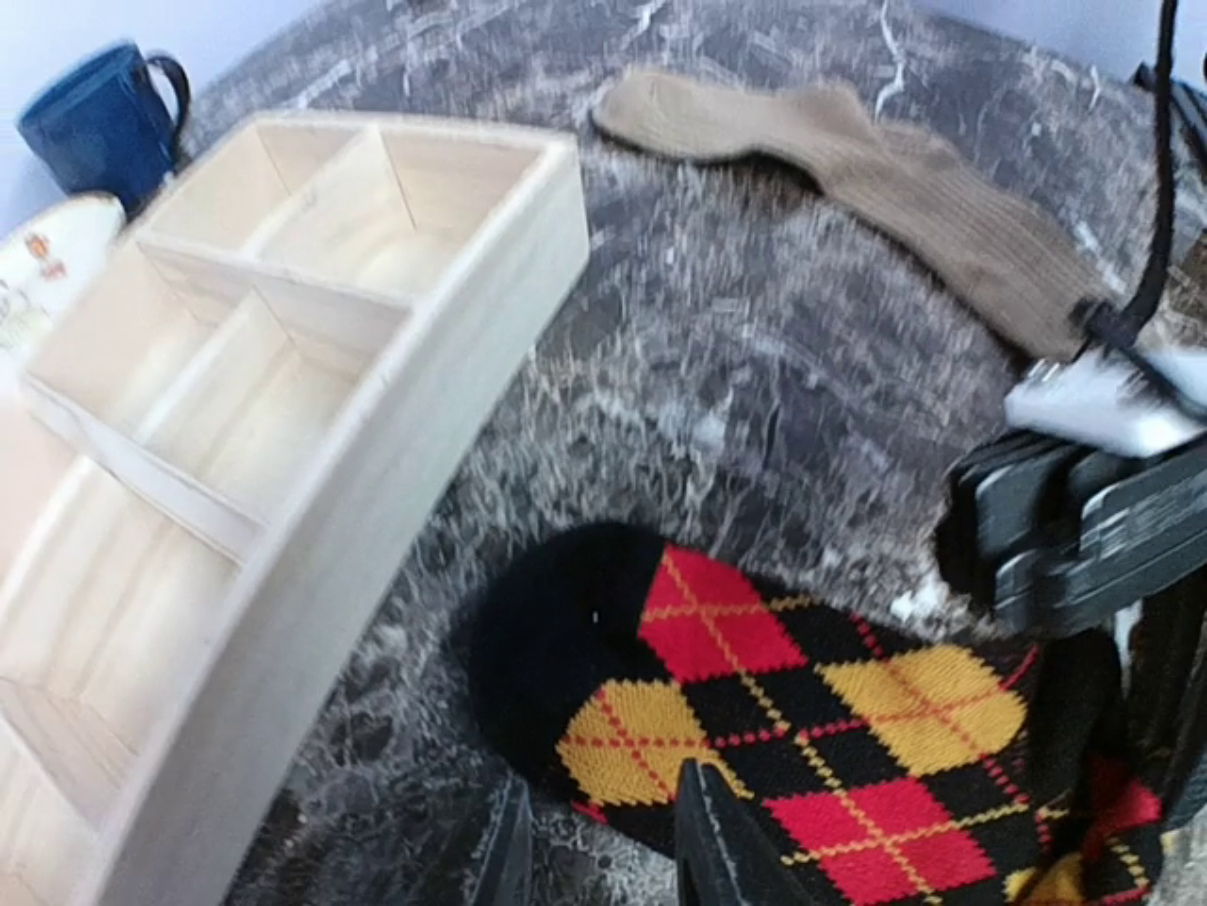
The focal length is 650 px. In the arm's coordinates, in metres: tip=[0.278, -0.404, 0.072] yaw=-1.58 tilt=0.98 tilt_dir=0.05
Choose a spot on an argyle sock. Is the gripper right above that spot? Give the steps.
Argyle sock: at (908, 769)
Where the gripper would land: (620, 804)
Offset right in the picture ≈ 0.070 m
Offset up in the picture ≈ 0.002 m
Picture right, in the arm's axes = (cos(yaw), sin(yaw)) = (cos(-1.58), sin(-1.58)) = (-0.009, -1.000)
Picture up, in the arm's axes = (-sin(yaw), cos(yaw)) = (1.000, -0.009)
Move = offset right × picture right + offset up × picture up = 0.070 × (-0.009, -1.000) + 0.002 × (1.000, -0.009) = (0.001, -0.070) m
Goal = tip + move = (0.278, -0.404) + (0.001, -0.070) = (0.279, -0.474) m
Distance to move = √(0.001² + (-0.070)²) = 0.070 m
Lined up (within 0.02 m)? 0.070 ≥ 0.02, so no
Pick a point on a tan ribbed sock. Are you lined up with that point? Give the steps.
Tan ribbed sock: at (1000, 253)
Where the gripper would land: (620, 804)
Offset right in the picture ≈ 0.160 m
Offset up in the picture ≈ 0.178 m
Picture right, in the arm's axes = (cos(yaw), sin(yaw)) = (cos(-1.58), sin(-1.58)) = (-0.009, -1.000)
Picture up, in the arm's axes = (-sin(yaw), cos(yaw)) = (1.000, -0.009)
Move = offset right × picture right + offset up × picture up = 0.160 × (-0.009, -1.000) + 0.178 × (1.000, -0.009) = (0.177, -0.162) m
Goal = tip + move = (0.278, -0.404) + (0.177, -0.162) = (0.455, -0.566) m
Distance to move = √(0.177² + (-0.162)²) = 0.240 m
Lined up (within 0.02 m)? 0.240 ≥ 0.02, so no
